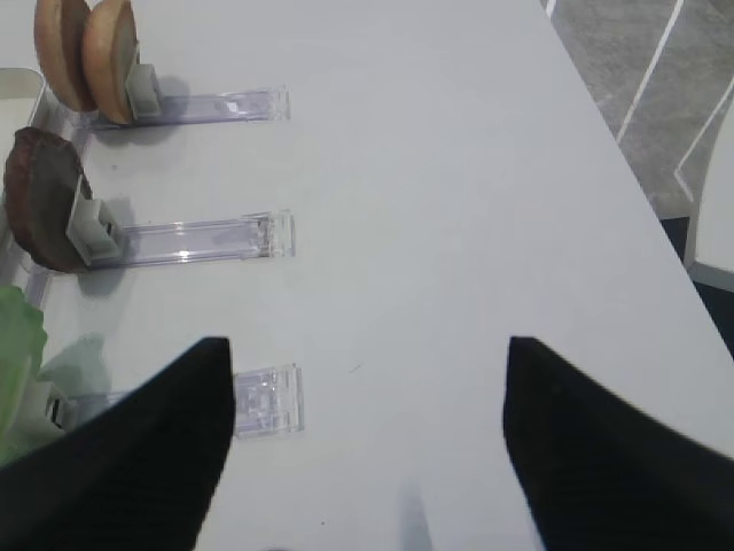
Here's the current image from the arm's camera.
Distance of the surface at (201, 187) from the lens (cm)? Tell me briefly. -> Looking through the camera, the surface at (201, 187) is about 43.4 centimeters away.
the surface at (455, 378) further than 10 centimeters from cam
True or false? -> true
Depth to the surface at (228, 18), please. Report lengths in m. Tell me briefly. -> Seen from the camera, the surface at (228, 18) lies at a depth of 0.579 meters.
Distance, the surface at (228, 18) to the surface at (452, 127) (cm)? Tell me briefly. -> The surface at (452, 127) lies at a distance from the surface at (228, 18) of about 27.3 centimeters.
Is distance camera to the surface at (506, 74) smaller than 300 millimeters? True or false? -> false
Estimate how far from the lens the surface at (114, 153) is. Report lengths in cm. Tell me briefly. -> Looking through the camera, the surface at (114, 153) is about 45.6 centimeters away.
